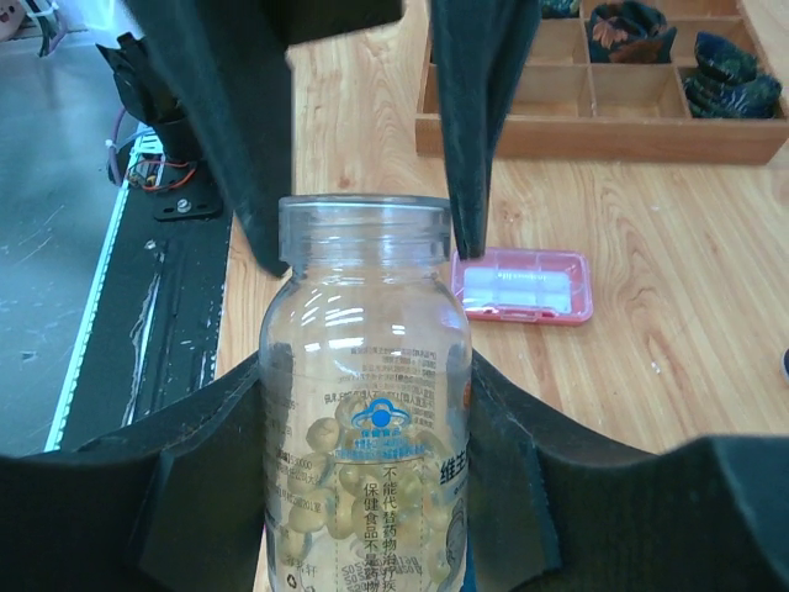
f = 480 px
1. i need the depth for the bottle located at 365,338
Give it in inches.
Approx. 3.7 in.
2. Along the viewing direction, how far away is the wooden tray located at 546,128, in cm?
Approx. 46.5 cm.
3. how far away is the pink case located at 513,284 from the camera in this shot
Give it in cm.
Approx. 40.8 cm.
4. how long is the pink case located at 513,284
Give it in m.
Approx. 0.114 m.
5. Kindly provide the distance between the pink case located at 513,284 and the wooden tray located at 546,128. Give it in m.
Approx. 0.169 m.
